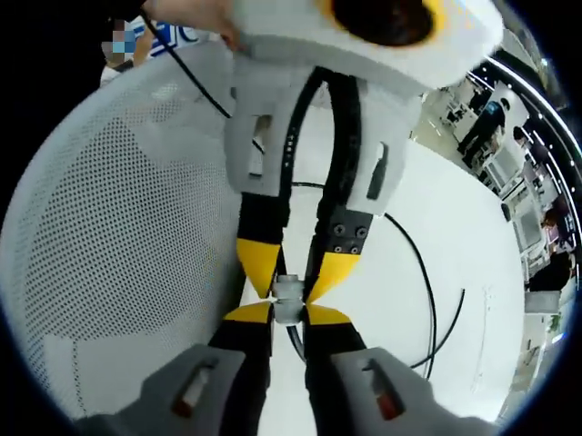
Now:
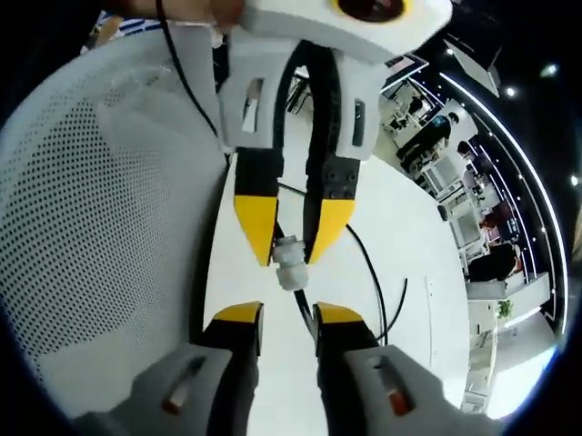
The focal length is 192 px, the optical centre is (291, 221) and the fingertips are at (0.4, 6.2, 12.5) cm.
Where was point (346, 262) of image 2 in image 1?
[398, 271]
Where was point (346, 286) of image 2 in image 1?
[397, 300]
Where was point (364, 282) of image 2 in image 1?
[417, 297]
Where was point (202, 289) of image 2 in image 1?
[237, 297]
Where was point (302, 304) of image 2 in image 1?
[294, 337]
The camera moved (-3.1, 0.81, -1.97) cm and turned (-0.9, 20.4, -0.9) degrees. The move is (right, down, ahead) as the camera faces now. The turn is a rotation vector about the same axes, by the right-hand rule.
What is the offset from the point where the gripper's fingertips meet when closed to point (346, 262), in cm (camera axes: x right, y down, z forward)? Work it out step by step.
In image 1: (398, 271)
Lens distortion: too large to triangulate
Estimated depth ≈ 33.1 cm
Right of the camera ≈ 9.9 cm
Down from the camera ≈ 7.5 cm
From the fingertips = (right, down, depth) - fingertips = (9.9, 7.5, 33.1) - (0.4, 6.2, 12.5) = (9.5, 1.3, 20.6) cm
Between the fingers? no
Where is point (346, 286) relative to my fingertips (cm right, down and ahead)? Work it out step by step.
In image 1: (397, 300)
Lens distortion: too large to triangulate
Estimated depth ≈ 30.8 cm
Right of the camera ≈ 9.6 cm
Down from the camera ≈ 11.2 cm
From the fingertips = (right, down, depth) - fingertips = (9.6, 11.2, 30.8) - (0.4, 6.2, 12.5) = (9.2, 5.0, 18.3) cm
Between the fingers? no
